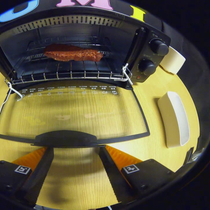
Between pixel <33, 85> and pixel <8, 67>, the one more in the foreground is pixel <8, 67>.
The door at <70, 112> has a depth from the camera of 168 mm.
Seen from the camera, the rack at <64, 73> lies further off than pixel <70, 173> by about 50 mm.
